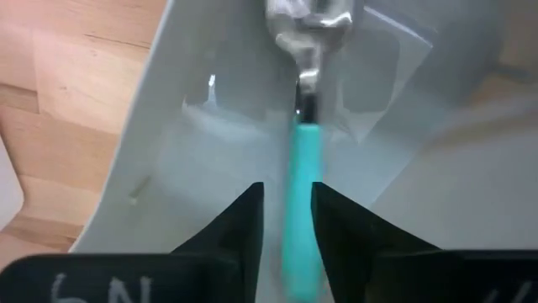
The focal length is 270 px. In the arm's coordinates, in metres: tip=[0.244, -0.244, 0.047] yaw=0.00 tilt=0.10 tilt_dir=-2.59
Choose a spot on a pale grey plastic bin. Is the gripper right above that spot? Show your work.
Pale grey plastic bin: pixel (197, 126)
Going straight down, the gripper lands at: (294, 163)
Error right in the image ≈ -0.051 m
Error up in the image ≈ 0.013 m
Image right, in the arm's axes = (cos(yaw), sin(yaw)) = (cos(0.00), sin(0.00)) = (1.000, 0.000)
Image up, in the arm's axes = (-sin(yaw), cos(yaw)) = (0.000, 1.000)
Move = error right × image right + error up × image up = -0.051 × (1.000, 0.000) + 0.013 × (0.000, 1.000) = (-0.051, 0.013) m
Goal = tip + move = (0.244, -0.244) + (-0.051, 0.013) = (0.193, -0.231) m
Length of the move = √((-0.051)² + 0.013²) = 0.053 m
Lined up (within 0.02 m)? 0.053 ≥ 0.02, so no
